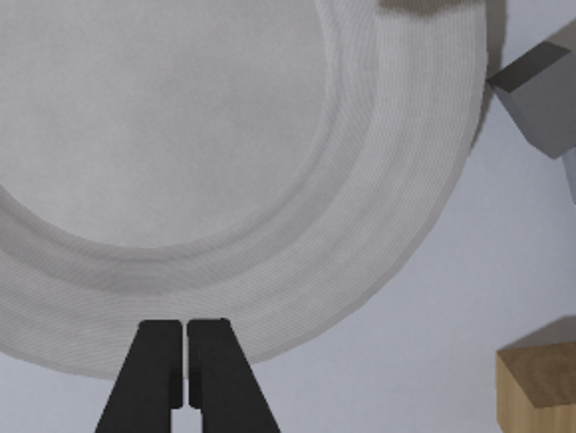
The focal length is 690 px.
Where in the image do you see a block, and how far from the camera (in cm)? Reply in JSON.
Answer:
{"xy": [551, 98], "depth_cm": 21.1}

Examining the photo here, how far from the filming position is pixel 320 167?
223 millimetres

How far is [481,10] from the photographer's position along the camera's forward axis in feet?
0.65

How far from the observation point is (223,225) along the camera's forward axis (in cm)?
22.9

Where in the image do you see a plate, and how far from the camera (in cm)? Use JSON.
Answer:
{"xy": [134, 26], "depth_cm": 19.9}

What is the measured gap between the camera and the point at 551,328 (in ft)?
0.87

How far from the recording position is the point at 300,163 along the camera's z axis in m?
0.22

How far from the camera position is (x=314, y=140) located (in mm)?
221
